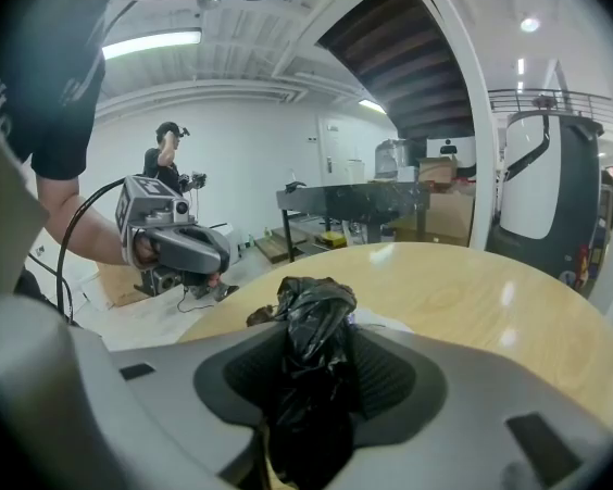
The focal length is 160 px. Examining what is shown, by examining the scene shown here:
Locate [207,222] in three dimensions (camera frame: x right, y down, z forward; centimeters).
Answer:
(-150.4, -33.9, 230.3)

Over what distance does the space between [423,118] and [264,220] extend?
2910 mm

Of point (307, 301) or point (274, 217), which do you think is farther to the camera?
point (274, 217)

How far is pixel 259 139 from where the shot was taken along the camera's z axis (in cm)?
236.8

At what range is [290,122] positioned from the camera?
2.517 metres

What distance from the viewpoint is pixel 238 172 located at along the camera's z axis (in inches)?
93.06

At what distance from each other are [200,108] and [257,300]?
3.046 m

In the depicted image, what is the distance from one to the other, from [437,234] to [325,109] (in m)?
3.292

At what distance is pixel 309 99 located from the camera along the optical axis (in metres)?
2.529

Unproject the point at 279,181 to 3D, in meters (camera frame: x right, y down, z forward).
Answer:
(-0.460, -1.074, 2.714)

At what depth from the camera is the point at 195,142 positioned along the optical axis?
1.943 metres

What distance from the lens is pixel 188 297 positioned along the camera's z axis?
1479 mm

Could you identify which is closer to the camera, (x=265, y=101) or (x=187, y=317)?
(x=187, y=317)

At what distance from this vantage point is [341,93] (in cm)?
228.8

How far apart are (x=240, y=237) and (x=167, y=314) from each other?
1.594 m

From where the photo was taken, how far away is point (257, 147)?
2390 millimetres

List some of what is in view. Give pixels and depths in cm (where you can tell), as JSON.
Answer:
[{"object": "round light-wood table", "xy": [493, 303]}, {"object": "black crumpled plastic bag", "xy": [316, 299], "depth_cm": 10.3}]

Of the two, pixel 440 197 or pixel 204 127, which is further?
pixel 204 127
